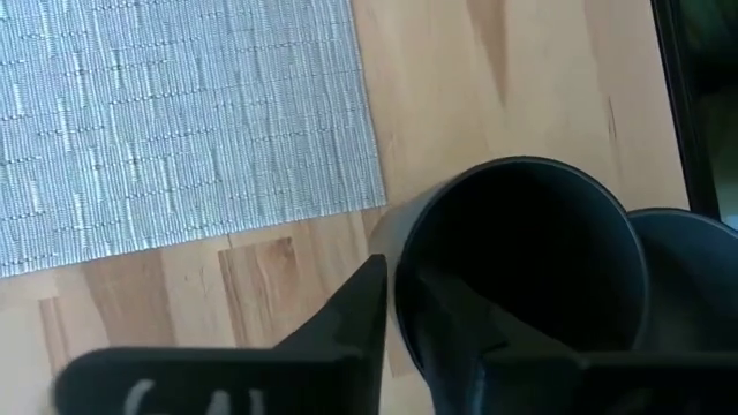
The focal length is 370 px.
depth of the spot at (603, 42) (centimetres): 26
camera range to the spot at (353, 389) (centimetres): 4
the spot at (241, 261)–the spot at (353, 389) distance (centimetres): 19
